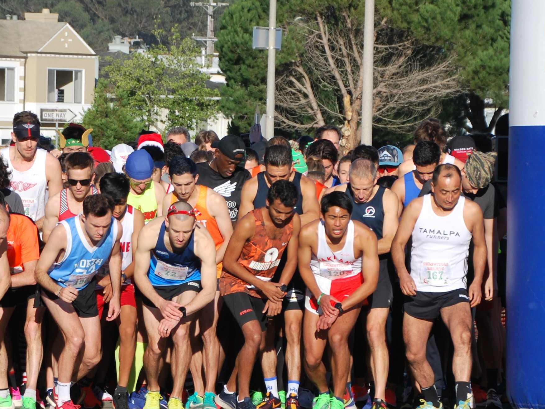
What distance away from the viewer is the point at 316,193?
17718mm

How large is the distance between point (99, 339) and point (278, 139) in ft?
15.2

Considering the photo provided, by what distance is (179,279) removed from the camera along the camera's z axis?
16593mm

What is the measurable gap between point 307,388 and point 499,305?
1.75m

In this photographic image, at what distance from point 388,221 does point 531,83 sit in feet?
6.99

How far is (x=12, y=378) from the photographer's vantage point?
17.3 m

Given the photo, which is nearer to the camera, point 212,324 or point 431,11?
point 212,324

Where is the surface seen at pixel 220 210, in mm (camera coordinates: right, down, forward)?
(-397, 44, 17327)

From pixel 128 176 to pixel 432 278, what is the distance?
9.56 feet

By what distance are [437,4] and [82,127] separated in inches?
2279

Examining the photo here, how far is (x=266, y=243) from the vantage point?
16714mm

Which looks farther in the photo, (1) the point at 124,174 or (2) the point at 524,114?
(1) the point at 124,174

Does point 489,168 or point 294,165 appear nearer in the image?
point 489,168

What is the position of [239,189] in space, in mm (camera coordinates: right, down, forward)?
(-264, -120, 18375)

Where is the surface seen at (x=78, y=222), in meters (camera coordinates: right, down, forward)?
(-1.37, 0.13, 16.08)

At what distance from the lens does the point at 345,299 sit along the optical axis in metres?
16.5

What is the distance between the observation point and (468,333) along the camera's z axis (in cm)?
1624

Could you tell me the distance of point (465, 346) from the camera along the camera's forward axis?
1625cm

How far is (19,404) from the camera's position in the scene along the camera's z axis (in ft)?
56.4

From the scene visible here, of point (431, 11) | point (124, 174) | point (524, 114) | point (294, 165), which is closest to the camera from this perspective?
point (524, 114)

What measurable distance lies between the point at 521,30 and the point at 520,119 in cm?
62

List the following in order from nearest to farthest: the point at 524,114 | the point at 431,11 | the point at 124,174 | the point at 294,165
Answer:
the point at 524,114, the point at 124,174, the point at 294,165, the point at 431,11

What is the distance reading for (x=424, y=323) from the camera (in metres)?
16.6
